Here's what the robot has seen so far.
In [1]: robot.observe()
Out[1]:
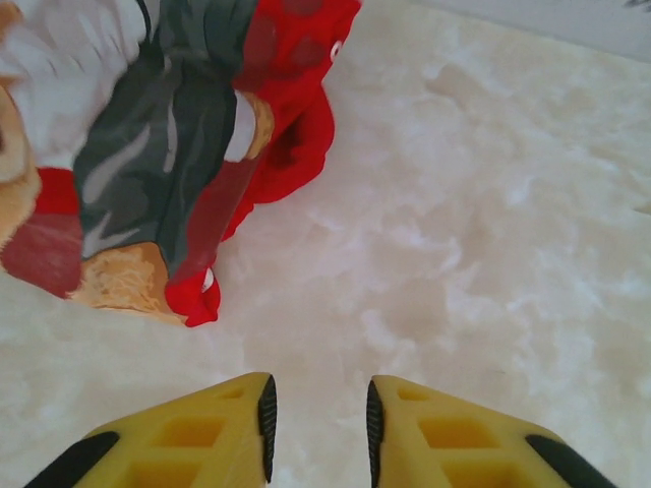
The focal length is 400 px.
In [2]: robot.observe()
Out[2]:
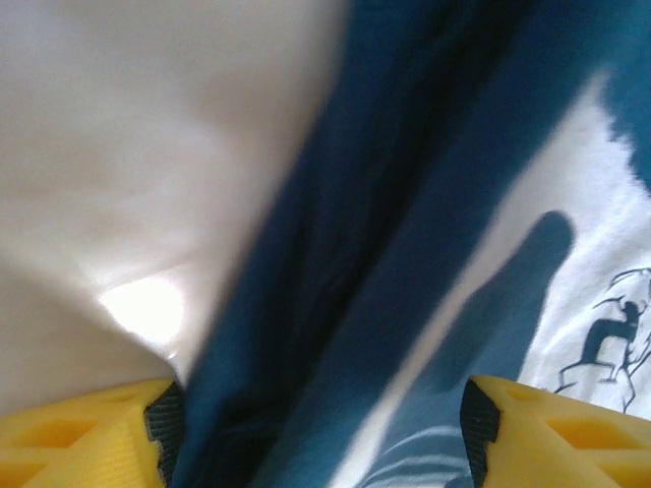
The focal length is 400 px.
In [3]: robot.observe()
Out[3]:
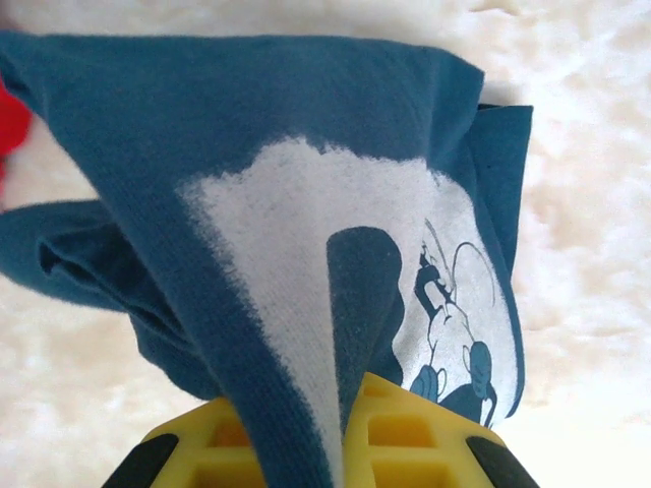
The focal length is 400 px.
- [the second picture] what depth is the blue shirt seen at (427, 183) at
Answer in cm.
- approximately 8.1 centimeters
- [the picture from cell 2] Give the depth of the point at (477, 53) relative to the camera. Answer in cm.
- approximately 7.5 centimeters
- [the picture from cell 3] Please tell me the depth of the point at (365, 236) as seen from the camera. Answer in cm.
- approximately 8.2 centimeters
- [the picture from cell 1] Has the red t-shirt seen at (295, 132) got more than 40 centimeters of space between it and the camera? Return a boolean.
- false
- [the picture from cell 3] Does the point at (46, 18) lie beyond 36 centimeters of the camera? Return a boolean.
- false
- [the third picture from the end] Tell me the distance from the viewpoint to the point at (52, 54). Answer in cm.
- approximately 16.5 centimeters
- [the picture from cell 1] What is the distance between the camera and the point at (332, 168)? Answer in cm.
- approximately 22.8 centimeters
